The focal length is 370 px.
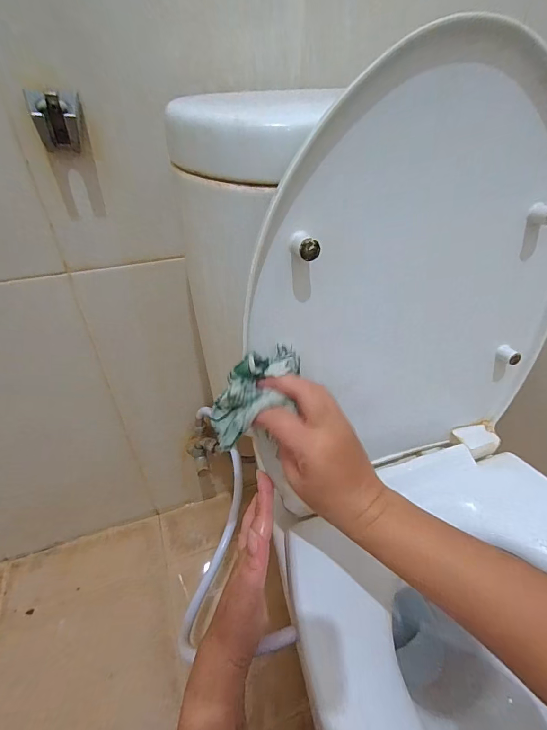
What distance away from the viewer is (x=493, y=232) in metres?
0.355

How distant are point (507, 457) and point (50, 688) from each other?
774mm

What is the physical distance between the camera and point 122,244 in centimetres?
44.9

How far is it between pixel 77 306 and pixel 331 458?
1.269 feet

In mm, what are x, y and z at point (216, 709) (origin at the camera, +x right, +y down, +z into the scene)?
(-40, 242, 258)

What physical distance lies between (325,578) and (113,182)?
468 millimetres

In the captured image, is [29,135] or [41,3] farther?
[29,135]

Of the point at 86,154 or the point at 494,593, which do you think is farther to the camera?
the point at 86,154

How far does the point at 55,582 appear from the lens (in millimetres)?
706

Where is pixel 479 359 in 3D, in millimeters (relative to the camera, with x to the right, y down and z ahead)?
(241, -6, 431)

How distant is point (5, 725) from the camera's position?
1.832ft

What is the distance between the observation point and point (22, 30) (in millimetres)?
316

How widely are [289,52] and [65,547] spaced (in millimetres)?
899

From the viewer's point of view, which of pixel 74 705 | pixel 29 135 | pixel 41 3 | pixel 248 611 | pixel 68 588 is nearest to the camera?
pixel 248 611

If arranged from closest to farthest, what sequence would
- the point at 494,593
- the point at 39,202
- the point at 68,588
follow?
the point at 494,593 < the point at 39,202 < the point at 68,588

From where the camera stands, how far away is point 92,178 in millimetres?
398

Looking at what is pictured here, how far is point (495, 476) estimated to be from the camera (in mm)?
433

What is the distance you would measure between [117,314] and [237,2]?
1.184 ft

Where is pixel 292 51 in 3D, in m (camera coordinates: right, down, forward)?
(0.021, -0.335, 0.394)

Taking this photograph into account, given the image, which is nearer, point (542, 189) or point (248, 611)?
point (248, 611)

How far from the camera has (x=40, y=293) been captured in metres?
0.457

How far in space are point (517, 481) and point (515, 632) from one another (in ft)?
0.817

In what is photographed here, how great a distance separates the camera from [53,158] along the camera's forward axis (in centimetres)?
37.4
